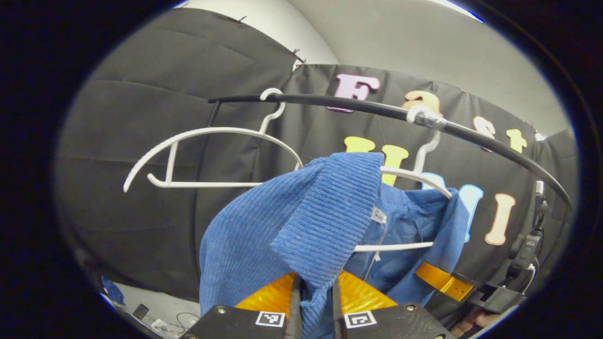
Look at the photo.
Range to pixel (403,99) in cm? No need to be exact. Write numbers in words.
Eighty-one centimetres
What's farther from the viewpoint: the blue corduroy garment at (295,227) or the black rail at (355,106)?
The black rail
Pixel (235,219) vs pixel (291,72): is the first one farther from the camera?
No
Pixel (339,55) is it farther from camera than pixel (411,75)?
Yes
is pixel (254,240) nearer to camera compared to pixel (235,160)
Yes
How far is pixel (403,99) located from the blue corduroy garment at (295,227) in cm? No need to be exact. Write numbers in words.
One hundred five centimetres
